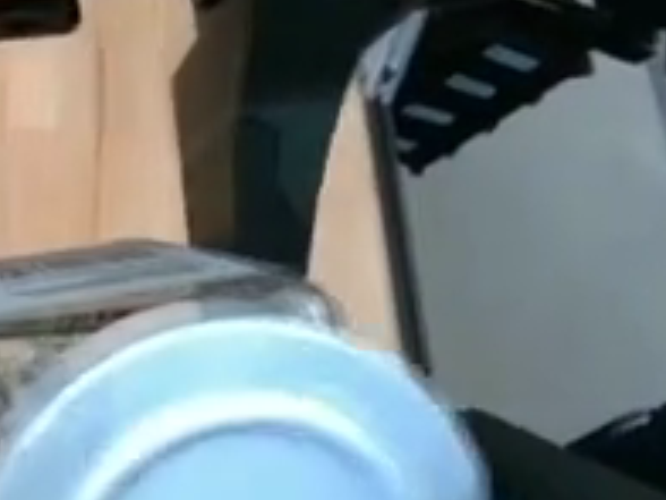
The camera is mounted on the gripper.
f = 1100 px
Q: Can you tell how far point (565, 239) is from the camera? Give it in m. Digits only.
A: 2.17
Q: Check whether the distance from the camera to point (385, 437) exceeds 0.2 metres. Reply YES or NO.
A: NO
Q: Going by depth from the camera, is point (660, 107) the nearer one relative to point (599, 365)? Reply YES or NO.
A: NO
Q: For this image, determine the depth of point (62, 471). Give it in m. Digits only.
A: 0.08
